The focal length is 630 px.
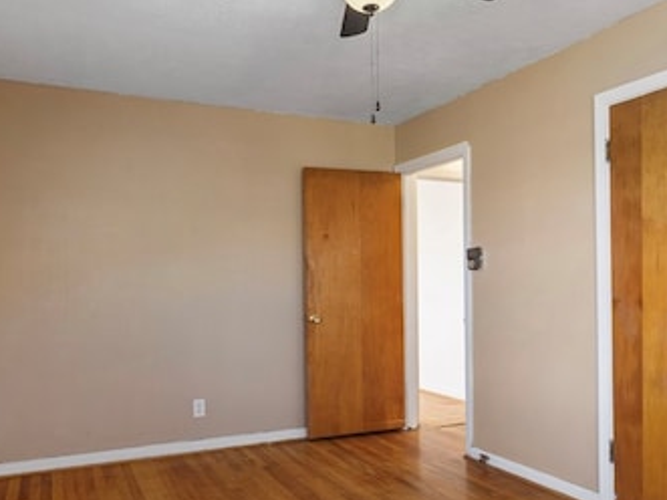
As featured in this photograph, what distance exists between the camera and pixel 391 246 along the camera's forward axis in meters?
5.19

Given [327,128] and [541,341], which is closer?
[541,341]

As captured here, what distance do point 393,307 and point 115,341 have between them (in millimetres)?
2159

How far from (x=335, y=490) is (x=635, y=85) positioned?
2.74 m

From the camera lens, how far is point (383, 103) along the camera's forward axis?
4.71 metres

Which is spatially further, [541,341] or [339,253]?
[339,253]

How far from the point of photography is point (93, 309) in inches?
170

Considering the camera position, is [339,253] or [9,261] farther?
[339,253]

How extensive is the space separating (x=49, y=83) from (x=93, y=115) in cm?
33

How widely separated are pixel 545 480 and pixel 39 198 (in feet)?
12.0

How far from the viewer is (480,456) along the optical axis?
422cm

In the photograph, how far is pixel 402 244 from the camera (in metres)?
5.23

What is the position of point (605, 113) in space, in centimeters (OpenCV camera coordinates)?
(144, -72, 334)

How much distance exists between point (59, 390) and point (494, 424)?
2.88 m

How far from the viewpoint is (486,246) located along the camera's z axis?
4222mm

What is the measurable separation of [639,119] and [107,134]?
10.9ft

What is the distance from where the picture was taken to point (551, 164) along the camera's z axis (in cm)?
371

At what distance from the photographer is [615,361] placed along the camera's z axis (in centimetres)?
325

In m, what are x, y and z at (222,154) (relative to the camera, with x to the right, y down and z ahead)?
(-0.82, -0.71, 4.76)

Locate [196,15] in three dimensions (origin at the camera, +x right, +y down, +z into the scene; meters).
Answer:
(-0.67, -1.15, 3.14)

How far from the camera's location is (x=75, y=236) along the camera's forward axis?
4301 mm
